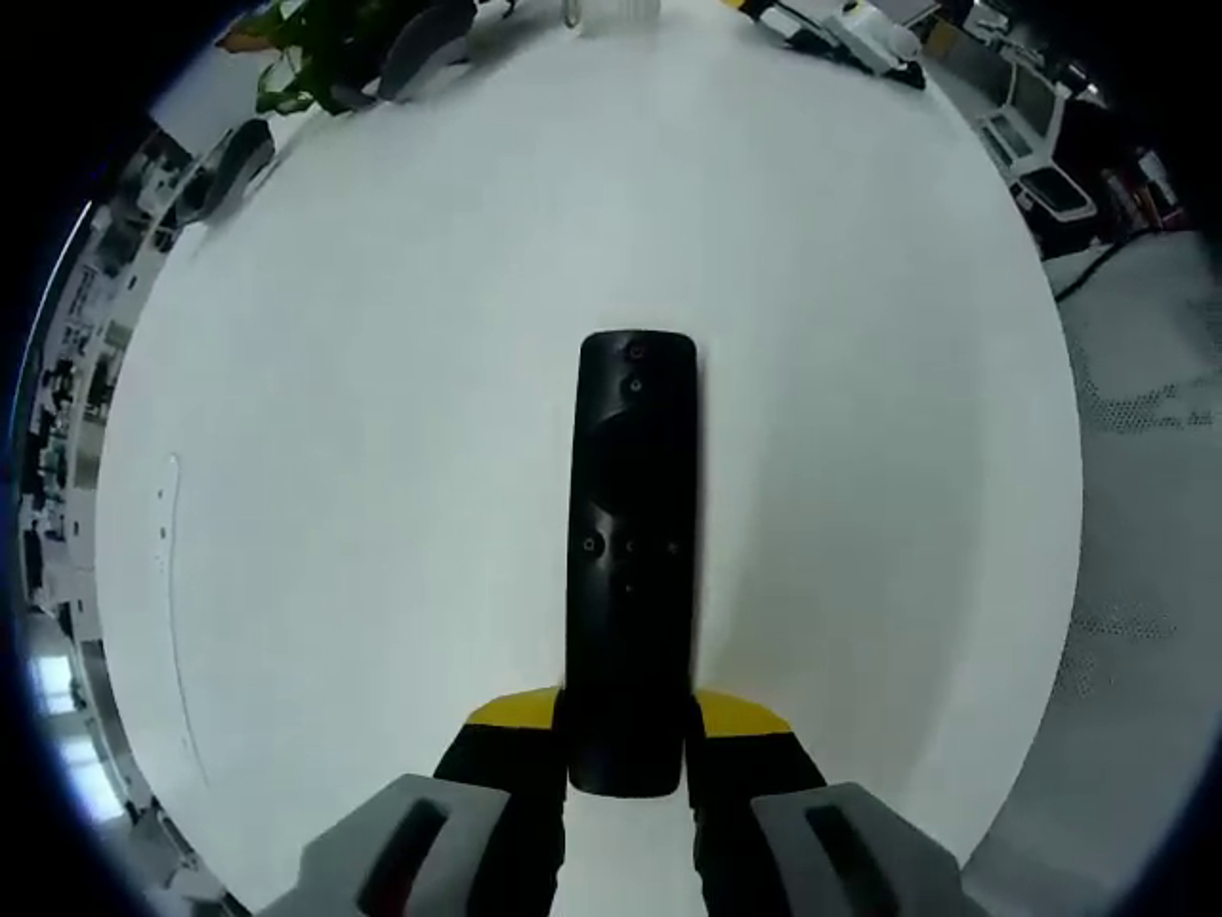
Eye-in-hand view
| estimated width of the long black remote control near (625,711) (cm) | 3.5 |
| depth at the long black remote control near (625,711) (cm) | 10.1 |
